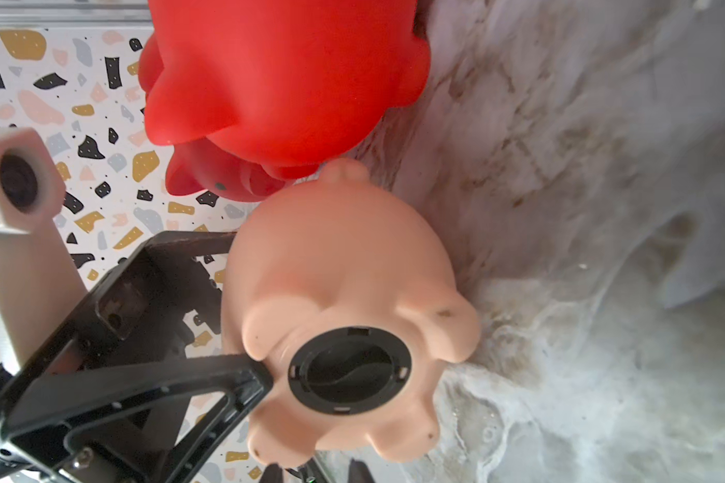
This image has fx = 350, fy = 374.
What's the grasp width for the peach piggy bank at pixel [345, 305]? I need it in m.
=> Probably around 0.082 m.
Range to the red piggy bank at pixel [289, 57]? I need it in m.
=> Looks like 0.108 m.
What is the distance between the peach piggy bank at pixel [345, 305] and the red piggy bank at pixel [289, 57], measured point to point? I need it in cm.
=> About 7.4 cm.
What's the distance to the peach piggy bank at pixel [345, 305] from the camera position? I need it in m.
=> Close to 0.106 m.
